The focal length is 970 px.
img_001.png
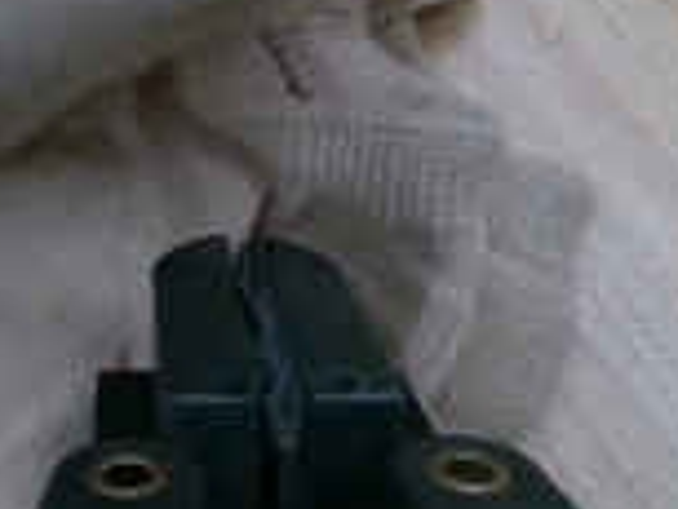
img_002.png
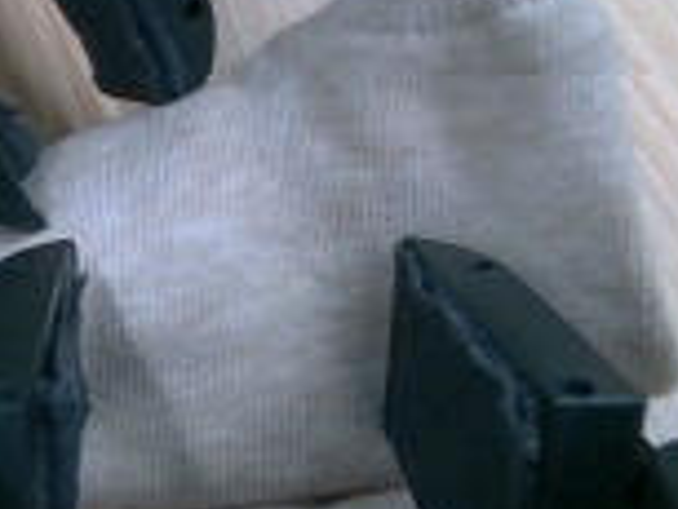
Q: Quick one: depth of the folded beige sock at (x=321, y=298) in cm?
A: Approximately 10.6 cm.
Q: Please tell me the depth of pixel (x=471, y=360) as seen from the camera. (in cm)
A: Approximately 7.7 cm.
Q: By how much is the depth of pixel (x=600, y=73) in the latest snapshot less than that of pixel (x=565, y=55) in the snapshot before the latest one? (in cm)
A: 3.3 cm.
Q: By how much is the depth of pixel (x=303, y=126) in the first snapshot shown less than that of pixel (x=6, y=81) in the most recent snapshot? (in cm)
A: 4.2 cm.
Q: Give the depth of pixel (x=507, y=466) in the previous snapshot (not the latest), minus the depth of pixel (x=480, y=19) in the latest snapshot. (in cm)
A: -3.4 cm.
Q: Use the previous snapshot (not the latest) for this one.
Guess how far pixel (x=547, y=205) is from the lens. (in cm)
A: Approximately 12.2 cm.
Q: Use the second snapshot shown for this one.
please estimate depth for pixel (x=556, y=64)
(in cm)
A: Approximately 10.0 cm.
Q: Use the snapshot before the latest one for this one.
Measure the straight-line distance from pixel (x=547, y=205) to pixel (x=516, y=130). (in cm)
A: Approximately 1.3 cm.
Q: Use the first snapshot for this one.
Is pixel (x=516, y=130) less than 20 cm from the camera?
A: Yep.
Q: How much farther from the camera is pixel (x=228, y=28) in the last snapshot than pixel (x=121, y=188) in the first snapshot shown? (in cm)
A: 4.8 cm.
